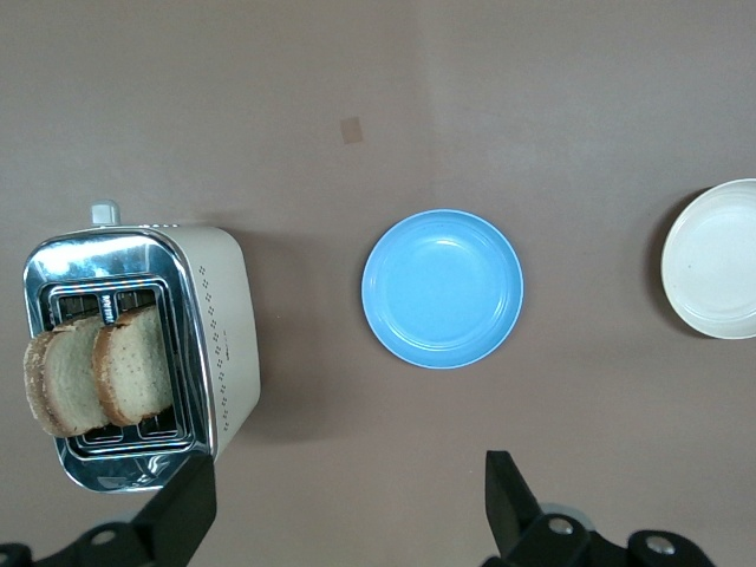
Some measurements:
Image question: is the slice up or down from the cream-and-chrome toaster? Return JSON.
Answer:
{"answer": "down"}
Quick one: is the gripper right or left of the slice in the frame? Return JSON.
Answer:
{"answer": "right"}
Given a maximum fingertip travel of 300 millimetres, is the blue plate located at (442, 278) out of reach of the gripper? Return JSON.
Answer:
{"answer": true}
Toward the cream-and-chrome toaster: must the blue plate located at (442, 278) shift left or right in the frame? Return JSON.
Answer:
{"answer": "left"}
